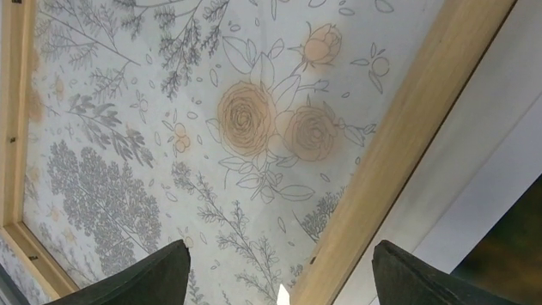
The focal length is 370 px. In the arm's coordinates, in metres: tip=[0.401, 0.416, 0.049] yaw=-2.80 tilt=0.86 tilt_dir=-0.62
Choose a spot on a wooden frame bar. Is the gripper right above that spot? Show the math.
Wooden frame bar: at (474, 12)
Where the gripper would land: (327, 226)
Offset right in the picture ≈ 0.061 m
Offset up in the picture ≈ 0.085 m
Picture right, in the arm's axes = (cos(yaw), sin(yaw)) = (cos(-2.80), sin(-2.80)) = (-0.942, -0.335)
Picture up, in the arm's axes = (-sin(yaw), cos(yaw)) = (0.335, -0.942)
Move = offset right · picture right + offset up · picture up = 0.061 · (-0.942, -0.335) + 0.085 · (0.335, -0.942) = (-0.029, -0.101) m
Goal = tip + move = (0.401, 0.416) + (-0.029, -0.101) = (0.372, 0.315) m
Length of the move = √((-0.029)² + (-0.101)²) = 0.105 m
Lined up (within 0.02 m)? 0.105 ≥ 0.02, so no
